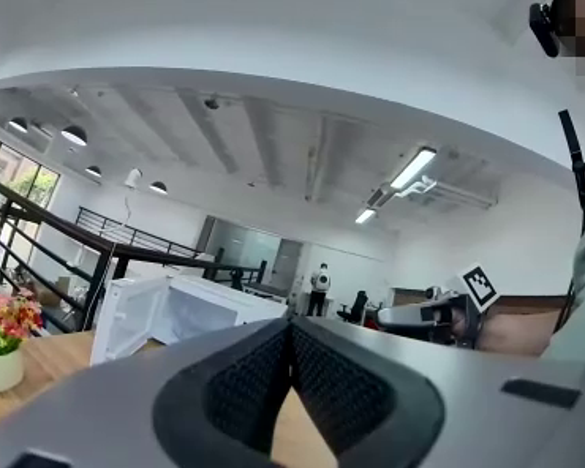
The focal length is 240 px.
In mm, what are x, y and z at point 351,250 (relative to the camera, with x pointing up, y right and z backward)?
(-440, 1509, -6068)

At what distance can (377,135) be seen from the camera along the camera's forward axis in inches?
132.11

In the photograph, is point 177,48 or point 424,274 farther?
point 424,274

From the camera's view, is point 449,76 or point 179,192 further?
point 179,192

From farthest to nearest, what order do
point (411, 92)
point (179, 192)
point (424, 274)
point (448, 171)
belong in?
point (179, 192) > point (424, 274) > point (448, 171) > point (411, 92)

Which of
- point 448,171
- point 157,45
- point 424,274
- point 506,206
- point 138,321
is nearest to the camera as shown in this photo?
point 138,321

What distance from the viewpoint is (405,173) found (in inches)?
123.56

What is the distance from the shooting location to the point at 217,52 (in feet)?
4.071

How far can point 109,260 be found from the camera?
3.577 ft

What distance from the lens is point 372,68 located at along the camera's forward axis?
118.9 centimetres

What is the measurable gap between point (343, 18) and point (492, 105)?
1.188 m

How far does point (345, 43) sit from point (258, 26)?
2.085 feet

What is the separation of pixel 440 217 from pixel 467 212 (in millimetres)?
918

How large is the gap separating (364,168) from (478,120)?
134.55 inches

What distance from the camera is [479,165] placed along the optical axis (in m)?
2.920

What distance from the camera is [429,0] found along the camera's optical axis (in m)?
1.245

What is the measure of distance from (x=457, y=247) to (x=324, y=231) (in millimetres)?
3093

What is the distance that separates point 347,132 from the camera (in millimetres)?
3503

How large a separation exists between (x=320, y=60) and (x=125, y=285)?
1.472m

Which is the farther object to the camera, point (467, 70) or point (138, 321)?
point (467, 70)

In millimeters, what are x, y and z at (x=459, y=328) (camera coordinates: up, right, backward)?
(-131, 221, -280)

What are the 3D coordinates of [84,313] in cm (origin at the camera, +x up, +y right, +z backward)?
(-47.5, -111.8, -104.3)

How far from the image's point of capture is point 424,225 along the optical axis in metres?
5.286
